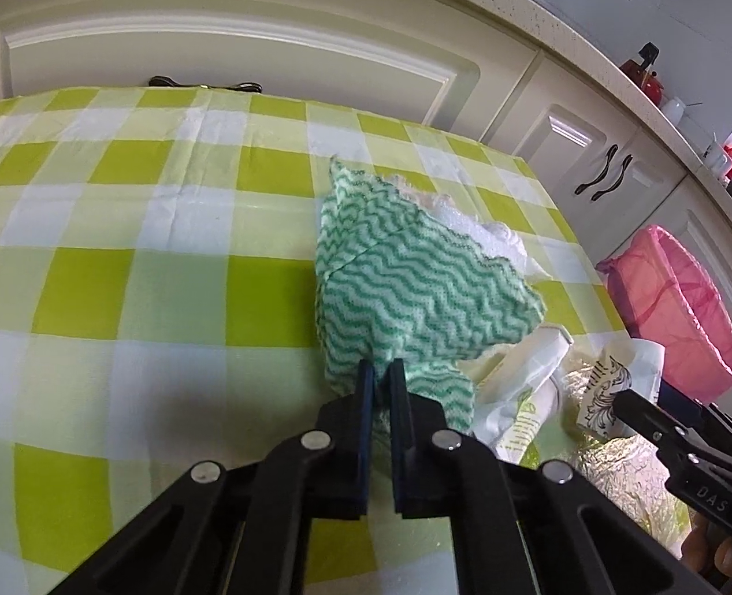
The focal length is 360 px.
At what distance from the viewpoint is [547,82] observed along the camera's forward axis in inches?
14.59

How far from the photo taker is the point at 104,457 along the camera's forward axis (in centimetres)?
11.3

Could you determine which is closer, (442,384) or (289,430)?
(442,384)

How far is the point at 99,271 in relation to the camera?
0.158 meters

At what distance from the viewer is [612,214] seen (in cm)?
66.2

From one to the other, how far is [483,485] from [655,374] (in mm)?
197

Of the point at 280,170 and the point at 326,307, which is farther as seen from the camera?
the point at 280,170

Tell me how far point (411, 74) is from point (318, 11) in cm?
13.4

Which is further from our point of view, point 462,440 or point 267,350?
point 267,350

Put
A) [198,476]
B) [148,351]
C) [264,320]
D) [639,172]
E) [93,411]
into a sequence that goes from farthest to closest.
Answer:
[639,172] > [264,320] > [148,351] > [93,411] > [198,476]

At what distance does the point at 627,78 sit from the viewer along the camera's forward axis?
331 mm

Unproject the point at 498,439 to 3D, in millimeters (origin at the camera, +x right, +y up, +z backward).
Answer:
(56, -61, -137)

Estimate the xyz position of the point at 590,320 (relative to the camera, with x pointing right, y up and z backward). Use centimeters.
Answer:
(21.1, -2.3, -28.7)

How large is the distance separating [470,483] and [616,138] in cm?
66.1

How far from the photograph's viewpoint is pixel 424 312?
13.3 centimetres

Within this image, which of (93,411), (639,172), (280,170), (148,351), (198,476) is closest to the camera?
(198,476)

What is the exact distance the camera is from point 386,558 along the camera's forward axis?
0.429 ft

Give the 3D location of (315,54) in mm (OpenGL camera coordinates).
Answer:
(-57, 256, -312)

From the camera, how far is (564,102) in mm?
400

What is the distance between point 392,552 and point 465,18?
45.9 centimetres

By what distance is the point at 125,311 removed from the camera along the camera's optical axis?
15.3cm

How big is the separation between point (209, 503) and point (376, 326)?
88 millimetres

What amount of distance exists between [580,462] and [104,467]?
0.274 meters
